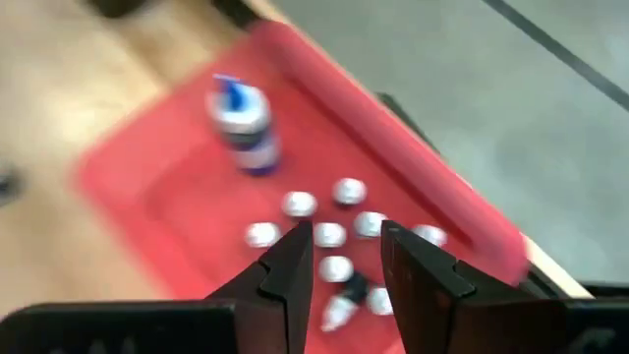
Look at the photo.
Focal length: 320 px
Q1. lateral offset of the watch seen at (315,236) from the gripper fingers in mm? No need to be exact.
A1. No watch in view

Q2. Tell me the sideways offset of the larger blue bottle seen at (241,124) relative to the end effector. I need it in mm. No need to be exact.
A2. Left by 57 millimetres

